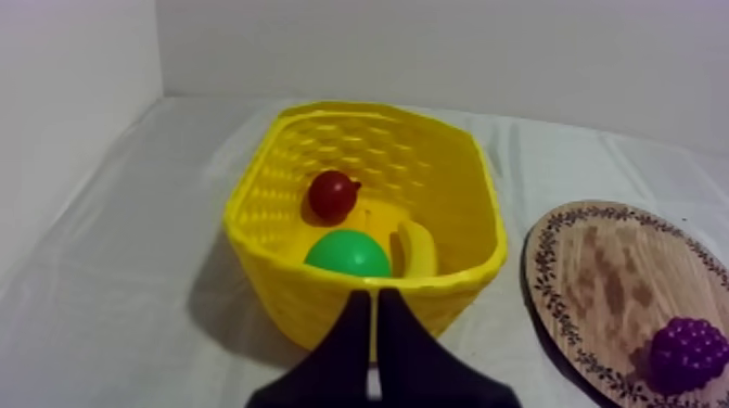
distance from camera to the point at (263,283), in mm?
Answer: Roughly 240 mm.
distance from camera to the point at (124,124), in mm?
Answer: Roughly 529 mm.
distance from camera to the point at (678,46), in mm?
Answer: Roughly 542 mm.
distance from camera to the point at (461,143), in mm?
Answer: Roughly 371 mm.
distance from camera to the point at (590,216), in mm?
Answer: Roughly 449 mm.
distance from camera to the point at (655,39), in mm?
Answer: Roughly 543 mm.
